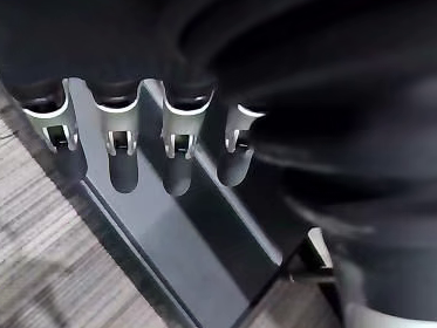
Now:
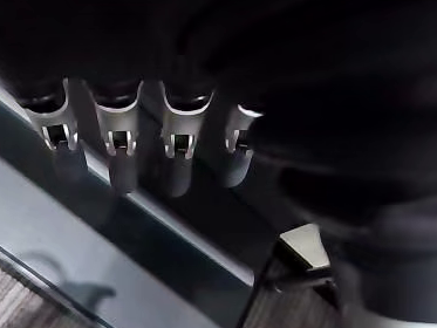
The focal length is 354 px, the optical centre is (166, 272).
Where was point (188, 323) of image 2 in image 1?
[216, 282]
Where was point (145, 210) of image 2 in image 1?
[206, 173]
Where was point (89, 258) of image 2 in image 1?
[150, 202]
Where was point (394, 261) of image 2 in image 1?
on the gripper
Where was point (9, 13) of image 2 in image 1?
on the gripper
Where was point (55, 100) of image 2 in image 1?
on the gripper
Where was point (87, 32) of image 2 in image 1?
on the gripper
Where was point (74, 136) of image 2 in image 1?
on the gripper
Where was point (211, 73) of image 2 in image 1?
on the gripper
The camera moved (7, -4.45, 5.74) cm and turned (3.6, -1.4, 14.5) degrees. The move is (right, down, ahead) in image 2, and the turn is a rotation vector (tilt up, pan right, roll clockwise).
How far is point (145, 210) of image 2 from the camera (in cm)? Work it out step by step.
Match in image 1: (206, 173)
Lens distortion: small
Without the rotation = (206, 173) rotated by (-3.6, 1.4, -14.5) degrees = (191, 188)
Parallax in x = 191 − 145 = 46 px
Pixels from centre = 191 − 166 = 25 px
Depth = (focal length × move right − pixels from centre × move ahead) / parallax = (354 × 7 − 25 × 5.74) / 46 = (2478 − 143.5) / 46 = 2334.5 / 46 = 50.8 cm
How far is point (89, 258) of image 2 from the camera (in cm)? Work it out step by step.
Match in image 1: (150, 202)
Lens distortion: small
Without the rotation = (150, 202) rotated by (-3.6, 1.4, -14.5) degrees = (145, 230)
Parallax in x = 145 − 89 = 56 px
Pixels from centre = 145 − 166 = -21 px
Depth = (focal length × move right − pixels from centre × move ahead) / parallax = (354 × 7 − (-21) × 5.74) / 56 = (2478 − (-120.54)) / 56 = 2598.54 / 56 = 46.4 cm
